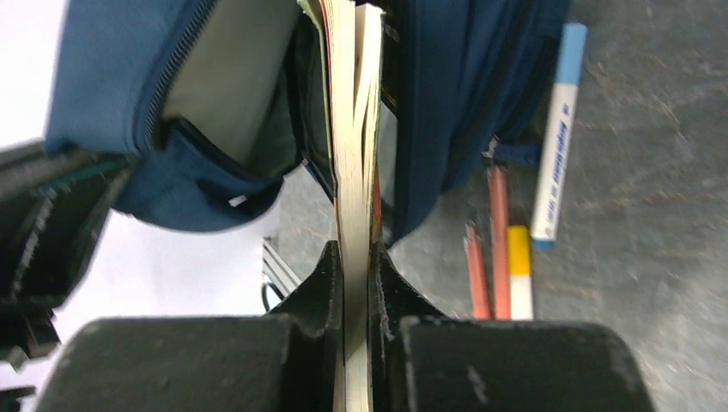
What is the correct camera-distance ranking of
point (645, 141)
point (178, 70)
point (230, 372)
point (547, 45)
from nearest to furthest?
point (230, 372) < point (178, 70) < point (645, 141) < point (547, 45)

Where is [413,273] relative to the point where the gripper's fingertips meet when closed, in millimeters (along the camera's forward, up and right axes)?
(186, -43, 48)

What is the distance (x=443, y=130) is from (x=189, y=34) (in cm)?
11.6

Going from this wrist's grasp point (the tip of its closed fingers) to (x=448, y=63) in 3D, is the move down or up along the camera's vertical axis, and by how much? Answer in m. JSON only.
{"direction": "up", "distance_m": 0.082}

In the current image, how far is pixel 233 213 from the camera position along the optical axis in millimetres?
212

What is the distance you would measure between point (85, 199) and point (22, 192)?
0.022m

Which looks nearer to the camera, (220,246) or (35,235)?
(35,235)

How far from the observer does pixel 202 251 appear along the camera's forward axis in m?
0.691

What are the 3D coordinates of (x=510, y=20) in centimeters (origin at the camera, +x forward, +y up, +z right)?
(18.4, 9.3, 7.4)

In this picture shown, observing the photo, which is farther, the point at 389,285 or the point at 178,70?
the point at 178,70

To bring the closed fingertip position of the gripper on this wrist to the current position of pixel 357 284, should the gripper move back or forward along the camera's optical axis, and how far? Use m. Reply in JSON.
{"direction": "back", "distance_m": 0.050}

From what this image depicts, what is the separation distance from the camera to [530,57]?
20.9 centimetres

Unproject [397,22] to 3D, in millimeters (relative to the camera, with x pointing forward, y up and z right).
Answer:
(167, 84, 16)

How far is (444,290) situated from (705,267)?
0.169 meters

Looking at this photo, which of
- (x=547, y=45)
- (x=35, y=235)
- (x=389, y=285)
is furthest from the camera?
(x=547, y=45)

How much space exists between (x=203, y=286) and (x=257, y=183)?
22.91 inches

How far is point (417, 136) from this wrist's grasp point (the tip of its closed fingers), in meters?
0.065

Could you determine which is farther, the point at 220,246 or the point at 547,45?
the point at 220,246

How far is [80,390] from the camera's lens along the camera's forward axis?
3.1cm

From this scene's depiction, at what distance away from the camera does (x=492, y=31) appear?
0.177 metres

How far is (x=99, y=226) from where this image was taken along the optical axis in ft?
0.567

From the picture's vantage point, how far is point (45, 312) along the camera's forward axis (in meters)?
0.166

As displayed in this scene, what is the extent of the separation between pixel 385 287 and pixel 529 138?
0.172 meters

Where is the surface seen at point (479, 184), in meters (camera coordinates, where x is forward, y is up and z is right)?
(0.263, 0.016, 0.083)

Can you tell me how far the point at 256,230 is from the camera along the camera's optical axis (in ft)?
2.434

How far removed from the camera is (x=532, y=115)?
220 mm

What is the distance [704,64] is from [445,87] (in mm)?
107
